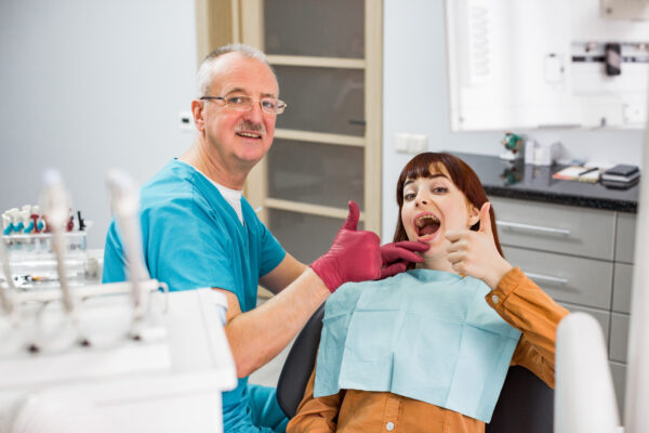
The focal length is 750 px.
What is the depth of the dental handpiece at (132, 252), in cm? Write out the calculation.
Edge pixels: (117, 169), (141, 338)
Real size ≈ 15.5 cm
Size in the image = √((141 − 117)² + (338 − 169)²) = 171 px
Depth = focal length × real size / size in the image = 750 × 15.5 / 171 = 68.0 cm
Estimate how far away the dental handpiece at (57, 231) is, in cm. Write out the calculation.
Edge pixels: (57, 171), (64, 311)
Real size ≈ 12.6 cm
Size in the image = √((64 − 57)² + (311 − 171)²) = 140 px
Depth = focal length × real size / size in the image = 750 × 12.6 / 140 = 67.5 cm
